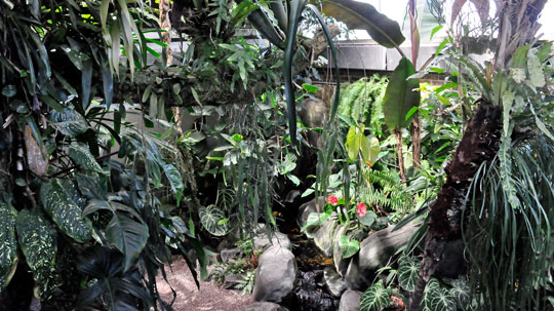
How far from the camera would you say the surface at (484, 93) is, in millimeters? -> Close to 2780 millimeters.
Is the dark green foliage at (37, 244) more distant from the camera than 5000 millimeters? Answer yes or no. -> No.
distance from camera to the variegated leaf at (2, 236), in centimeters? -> The camera is 201.6 centimeters from the variegated leaf at (2, 236).
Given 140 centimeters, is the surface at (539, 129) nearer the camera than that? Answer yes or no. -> No.
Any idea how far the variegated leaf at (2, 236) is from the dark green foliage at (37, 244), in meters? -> Roughly 0.117 meters.
